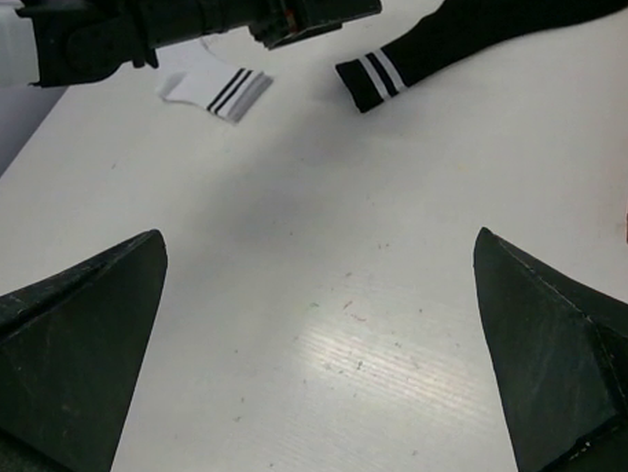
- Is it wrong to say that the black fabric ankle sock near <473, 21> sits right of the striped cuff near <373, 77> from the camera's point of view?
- no
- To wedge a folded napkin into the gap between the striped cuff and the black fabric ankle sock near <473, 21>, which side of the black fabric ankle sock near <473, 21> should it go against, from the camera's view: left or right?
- left
